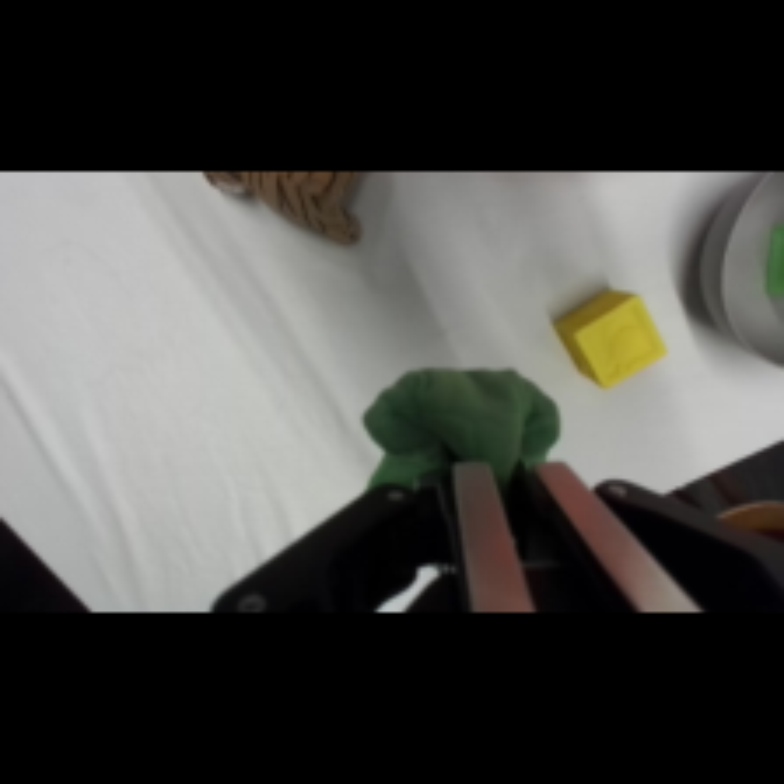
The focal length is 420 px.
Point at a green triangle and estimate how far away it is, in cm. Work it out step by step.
Position in the image: (463, 425)
Endpoints: (369, 430), (558, 423)
Size in pixels = sqrt((558 - 369)^2 + (430 - 423)^2) = 189 px
True size: about 6.7 cm
Distance = focal length * true size / size in pixels = 420 * 6.7 / 189 = 14.9 cm
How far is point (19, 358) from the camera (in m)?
0.40
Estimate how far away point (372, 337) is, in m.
0.39
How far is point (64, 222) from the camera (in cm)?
36.2
